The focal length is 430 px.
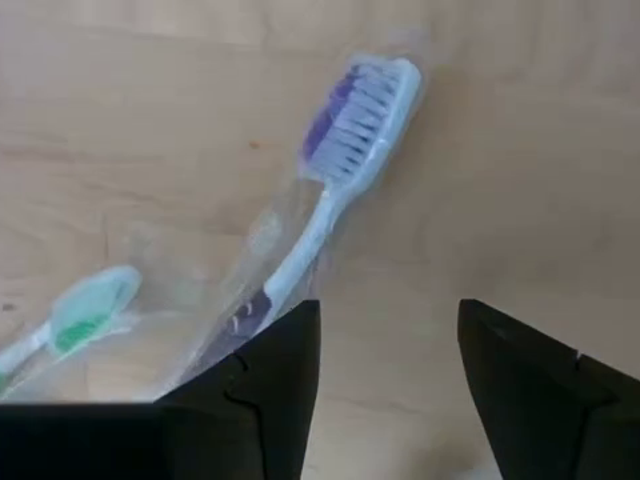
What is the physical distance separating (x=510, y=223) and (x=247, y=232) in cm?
6.9

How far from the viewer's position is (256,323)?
124 mm

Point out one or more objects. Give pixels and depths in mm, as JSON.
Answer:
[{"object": "wrapped purple toothbrush", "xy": [335, 168], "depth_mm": 107}]

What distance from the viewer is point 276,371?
6.8 centimetres

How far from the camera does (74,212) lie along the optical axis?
0.424 feet

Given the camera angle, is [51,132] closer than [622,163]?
No

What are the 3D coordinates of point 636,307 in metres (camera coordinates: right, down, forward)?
(0.082, 0.017, 0.105)

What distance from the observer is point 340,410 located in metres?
0.136

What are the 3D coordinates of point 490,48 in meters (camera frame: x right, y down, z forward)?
(0.037, -0.042, 0.092)

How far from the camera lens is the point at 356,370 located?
0.129 metres

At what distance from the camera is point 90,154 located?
122mm

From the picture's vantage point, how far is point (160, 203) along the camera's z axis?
0.122 meters

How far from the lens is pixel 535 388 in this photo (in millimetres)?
68

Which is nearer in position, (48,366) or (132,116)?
(132,116)

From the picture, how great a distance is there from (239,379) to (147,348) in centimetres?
8.9

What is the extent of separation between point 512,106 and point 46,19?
115 mm

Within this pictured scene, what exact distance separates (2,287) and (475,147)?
5.96 inches
